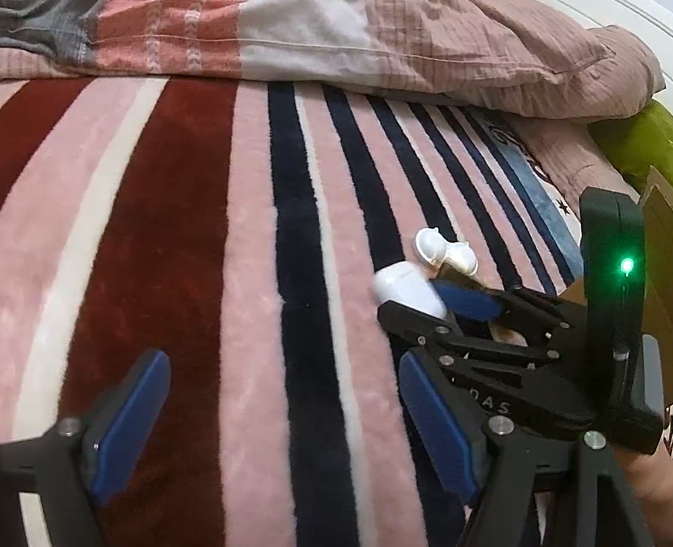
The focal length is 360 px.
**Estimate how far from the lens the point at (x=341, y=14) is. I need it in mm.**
339 millimetres

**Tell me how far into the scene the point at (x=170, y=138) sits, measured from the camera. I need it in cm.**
24.2 centimetres

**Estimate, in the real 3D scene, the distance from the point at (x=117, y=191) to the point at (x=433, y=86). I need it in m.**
0.402 metres

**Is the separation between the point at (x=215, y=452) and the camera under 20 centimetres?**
yes

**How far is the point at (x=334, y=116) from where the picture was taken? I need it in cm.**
36.5 centimetres

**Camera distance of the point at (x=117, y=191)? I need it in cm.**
19.3 centimetres

